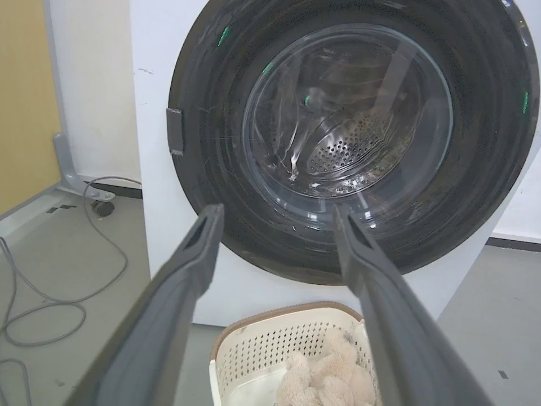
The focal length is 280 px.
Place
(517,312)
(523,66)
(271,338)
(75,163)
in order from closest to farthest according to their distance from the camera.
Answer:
(523,66) < (271,338) < (517,312) < (75,163)

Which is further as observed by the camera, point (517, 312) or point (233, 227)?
point (517, 312)

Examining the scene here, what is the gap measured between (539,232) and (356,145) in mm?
1200

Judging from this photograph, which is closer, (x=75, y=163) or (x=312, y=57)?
(x=312, y=57)

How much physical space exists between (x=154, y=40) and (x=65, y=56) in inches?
30.31

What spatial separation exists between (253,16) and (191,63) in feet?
0.309

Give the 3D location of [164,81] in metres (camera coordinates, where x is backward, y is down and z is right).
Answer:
(-0.380, -0.167, -0.146)

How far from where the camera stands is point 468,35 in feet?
0.983

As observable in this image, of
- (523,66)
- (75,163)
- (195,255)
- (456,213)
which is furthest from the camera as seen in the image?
(75,163)

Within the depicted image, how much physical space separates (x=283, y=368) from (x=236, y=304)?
167 mm

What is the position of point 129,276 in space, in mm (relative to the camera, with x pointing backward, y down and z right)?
(-782, 203, -389)

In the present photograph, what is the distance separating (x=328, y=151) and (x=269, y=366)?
455 millimetres

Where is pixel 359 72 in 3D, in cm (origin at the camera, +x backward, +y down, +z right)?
(-38.8, -18.8, 12.8)

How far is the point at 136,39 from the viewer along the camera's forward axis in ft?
1.184

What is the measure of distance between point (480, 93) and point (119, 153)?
3.563ft

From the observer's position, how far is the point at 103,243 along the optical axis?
88.7 cm

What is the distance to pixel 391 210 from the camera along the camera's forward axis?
1.541 ft

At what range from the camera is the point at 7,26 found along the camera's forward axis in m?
0.706

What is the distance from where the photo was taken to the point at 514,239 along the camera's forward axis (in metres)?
1.093

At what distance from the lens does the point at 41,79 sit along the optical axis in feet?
2.785

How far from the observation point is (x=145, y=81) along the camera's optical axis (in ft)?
1.256

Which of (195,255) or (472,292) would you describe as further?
(472,292)

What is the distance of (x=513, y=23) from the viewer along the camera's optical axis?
27.7 cm
